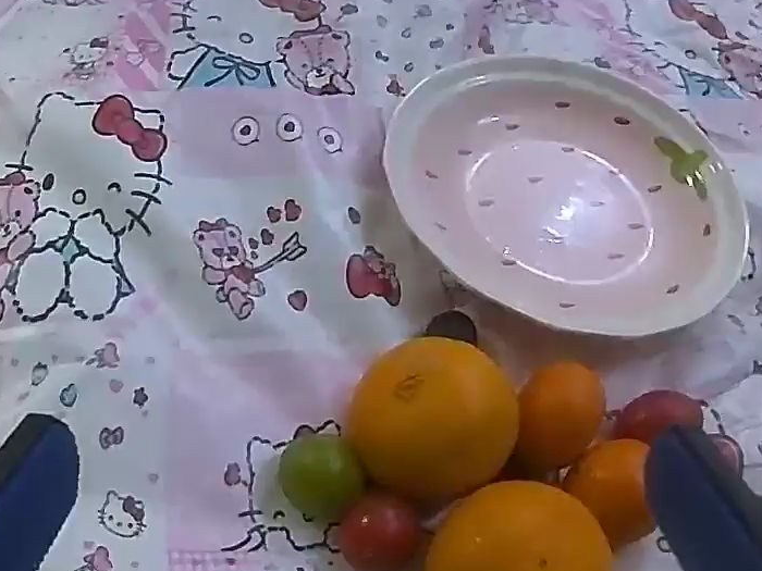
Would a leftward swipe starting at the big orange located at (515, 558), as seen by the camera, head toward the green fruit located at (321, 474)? Yes
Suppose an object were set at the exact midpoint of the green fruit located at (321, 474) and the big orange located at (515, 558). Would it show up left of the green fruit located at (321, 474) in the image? No
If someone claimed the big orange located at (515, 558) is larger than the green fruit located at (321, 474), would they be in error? No
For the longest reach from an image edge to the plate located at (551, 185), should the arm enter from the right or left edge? Left
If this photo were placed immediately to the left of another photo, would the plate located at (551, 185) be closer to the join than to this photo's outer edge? Yes
